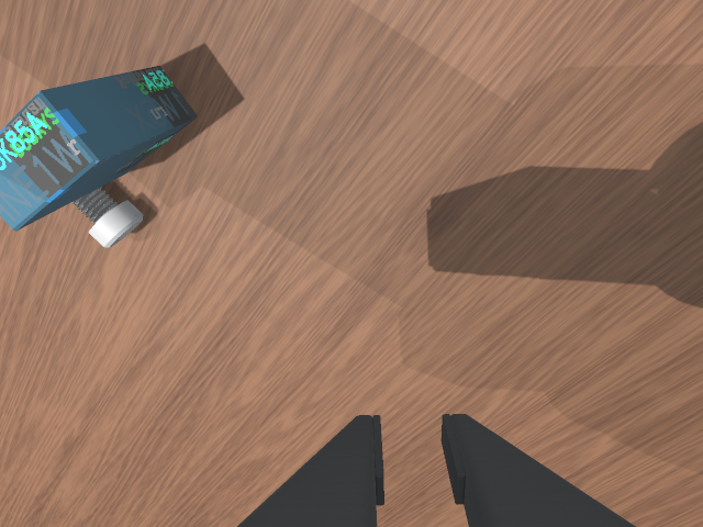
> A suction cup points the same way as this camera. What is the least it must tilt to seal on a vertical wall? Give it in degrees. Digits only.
60
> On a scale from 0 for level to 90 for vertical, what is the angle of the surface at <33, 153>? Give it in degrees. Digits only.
0
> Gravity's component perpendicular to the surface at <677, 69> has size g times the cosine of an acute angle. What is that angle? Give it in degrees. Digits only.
0
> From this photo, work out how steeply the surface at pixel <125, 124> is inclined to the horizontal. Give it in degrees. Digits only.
90
